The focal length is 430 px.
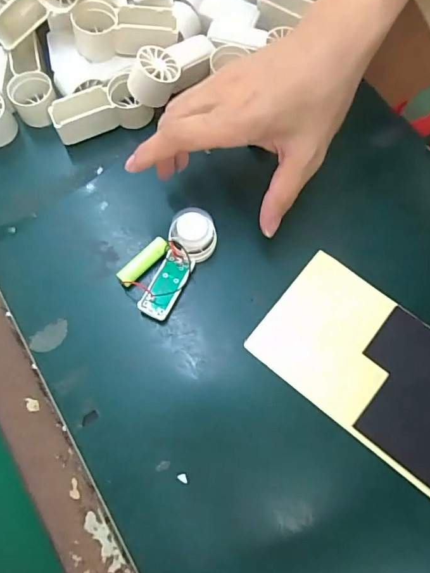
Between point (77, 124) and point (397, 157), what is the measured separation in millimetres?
294

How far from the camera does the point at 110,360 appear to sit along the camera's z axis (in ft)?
1.11

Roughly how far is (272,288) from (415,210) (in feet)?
0.51

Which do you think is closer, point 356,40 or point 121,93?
point 356,40

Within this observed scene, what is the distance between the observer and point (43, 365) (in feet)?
1.09

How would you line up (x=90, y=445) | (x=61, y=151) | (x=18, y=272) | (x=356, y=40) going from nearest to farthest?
(x=356, y=40) < (x=90, y=445) < (x=18, y=272) < (x=61, y=151)

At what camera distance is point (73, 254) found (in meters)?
0.36

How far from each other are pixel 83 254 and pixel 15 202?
0.277 ft

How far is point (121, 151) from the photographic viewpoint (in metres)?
0.40

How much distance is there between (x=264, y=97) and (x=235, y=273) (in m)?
0.14

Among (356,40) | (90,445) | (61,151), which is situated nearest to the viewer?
(356,40)

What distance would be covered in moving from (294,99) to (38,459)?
12.21 inches

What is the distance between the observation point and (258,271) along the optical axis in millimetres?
359

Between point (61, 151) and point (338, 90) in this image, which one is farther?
point (61, 151)

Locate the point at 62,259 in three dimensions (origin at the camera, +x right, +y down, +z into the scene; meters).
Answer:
(-0.132, -0.024, 0.362)

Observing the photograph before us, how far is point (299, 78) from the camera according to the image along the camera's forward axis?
277 millimetres

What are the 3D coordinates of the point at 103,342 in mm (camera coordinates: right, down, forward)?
(-91, 44, 342)

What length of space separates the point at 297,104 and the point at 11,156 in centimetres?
26.9

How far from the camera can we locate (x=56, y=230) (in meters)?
0.37

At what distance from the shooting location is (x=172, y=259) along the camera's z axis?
35.0cm

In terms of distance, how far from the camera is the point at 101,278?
0.36m

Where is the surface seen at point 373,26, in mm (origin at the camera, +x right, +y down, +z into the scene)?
(99, -163, 272)

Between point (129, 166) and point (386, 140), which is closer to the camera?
point (129, 166)
